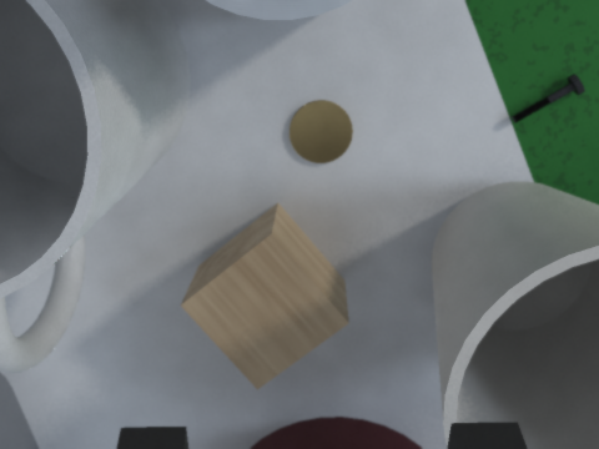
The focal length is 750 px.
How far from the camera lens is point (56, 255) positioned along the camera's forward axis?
16.4cm

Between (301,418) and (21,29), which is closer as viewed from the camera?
(21,29)

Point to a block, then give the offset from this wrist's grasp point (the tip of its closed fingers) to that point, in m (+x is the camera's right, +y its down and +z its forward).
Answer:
(267,297), offset (-0.014, -0.014, 0.111)

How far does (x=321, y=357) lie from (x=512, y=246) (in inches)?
4.74

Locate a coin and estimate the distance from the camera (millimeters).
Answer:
[321, 131], 267 millimeters

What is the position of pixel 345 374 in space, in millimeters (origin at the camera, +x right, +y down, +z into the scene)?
(18, 59, 296)

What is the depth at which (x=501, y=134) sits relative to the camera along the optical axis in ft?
0.878

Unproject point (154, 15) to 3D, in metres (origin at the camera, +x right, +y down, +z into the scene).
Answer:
(-0.046, -0.066, 0.234)

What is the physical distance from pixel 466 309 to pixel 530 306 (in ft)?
0.349

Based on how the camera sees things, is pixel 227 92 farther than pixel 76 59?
Yes

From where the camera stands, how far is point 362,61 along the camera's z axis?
26.2 cm

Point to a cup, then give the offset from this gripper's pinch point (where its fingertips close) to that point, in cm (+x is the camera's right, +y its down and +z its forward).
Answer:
[557,333], offset (8.9, 0.1, 14.1)

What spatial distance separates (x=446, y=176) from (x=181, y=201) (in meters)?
0.097

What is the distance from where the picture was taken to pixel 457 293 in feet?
0.661

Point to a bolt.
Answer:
[552, 97]

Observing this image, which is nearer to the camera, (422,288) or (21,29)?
(21,29)

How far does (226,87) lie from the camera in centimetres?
26.5

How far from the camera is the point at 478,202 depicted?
0.842ft

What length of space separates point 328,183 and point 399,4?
0.067 m

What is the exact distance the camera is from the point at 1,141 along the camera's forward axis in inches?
10.57

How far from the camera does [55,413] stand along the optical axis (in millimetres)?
304
